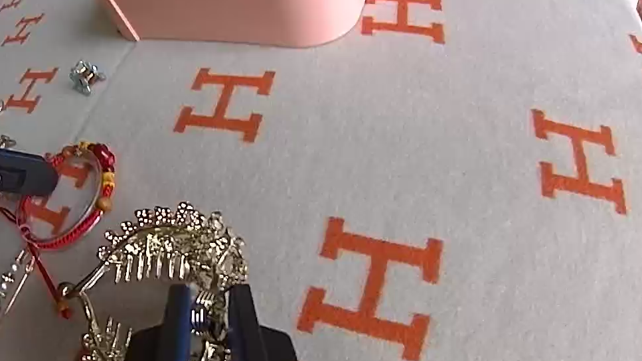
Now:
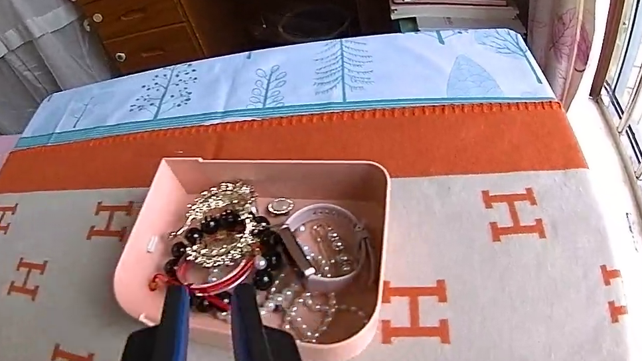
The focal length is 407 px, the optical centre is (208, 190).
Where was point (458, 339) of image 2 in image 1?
[455, 42]
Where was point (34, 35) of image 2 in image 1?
out of view
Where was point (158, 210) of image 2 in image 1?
out of view
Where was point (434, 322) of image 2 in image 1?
[425, 24]
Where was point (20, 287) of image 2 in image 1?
[13, 38]
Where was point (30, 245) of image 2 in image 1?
[34, 6]
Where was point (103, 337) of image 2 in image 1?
[71, 52]
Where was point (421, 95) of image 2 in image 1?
out of view
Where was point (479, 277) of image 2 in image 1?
out of view
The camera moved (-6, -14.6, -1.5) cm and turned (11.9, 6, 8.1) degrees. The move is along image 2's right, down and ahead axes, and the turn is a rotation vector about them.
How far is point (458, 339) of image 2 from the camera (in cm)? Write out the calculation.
In image 1: (455, 42)
Lens distortion: too large to triangulate
Estimated depth ≈ 20.7 cm
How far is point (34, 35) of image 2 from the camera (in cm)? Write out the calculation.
In image 1: out of view, so can't triangulate
Estimated depth ≈ 117.2 cm
